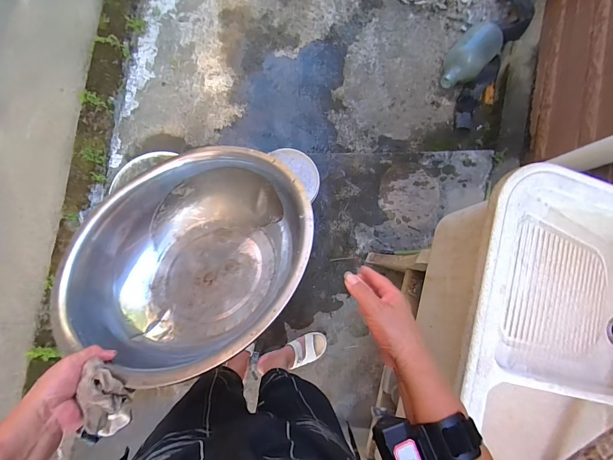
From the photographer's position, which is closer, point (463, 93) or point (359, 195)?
point (359, 195)

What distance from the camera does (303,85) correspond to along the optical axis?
139.8 cm

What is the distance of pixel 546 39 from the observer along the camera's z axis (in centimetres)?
145.7

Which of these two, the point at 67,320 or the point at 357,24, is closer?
the point at 67,320

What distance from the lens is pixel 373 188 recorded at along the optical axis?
1.275 m

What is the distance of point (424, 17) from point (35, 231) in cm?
197.8

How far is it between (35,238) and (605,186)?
1.707 meters

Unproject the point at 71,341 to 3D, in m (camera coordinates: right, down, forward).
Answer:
(-0.327, 0.155, 0.434)

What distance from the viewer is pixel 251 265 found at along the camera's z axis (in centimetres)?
58.0

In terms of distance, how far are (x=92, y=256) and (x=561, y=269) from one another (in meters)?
0.866

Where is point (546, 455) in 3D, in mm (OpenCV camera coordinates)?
(543, 510, 704)

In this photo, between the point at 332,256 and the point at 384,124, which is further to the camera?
the point at 384,124

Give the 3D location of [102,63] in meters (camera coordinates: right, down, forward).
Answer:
(-0.812, -0.665, 1.241)

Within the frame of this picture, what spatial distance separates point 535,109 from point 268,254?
4.917 ft

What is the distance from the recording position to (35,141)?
48.32 inches

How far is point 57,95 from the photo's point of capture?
126.0cm

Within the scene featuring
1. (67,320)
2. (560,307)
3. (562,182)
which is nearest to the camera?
(67,320)

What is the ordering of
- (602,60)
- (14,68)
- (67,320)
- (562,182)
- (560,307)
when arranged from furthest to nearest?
1. (14,68)
2. (602,60)
3. (560,307)
4. (562,182)
5. (67,320)

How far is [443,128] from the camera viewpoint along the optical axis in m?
1.490

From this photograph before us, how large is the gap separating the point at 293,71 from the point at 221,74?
315 mm

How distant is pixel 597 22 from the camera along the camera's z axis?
1.187 meters

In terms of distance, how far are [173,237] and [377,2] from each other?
1.536 m

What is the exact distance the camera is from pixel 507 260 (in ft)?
1.690
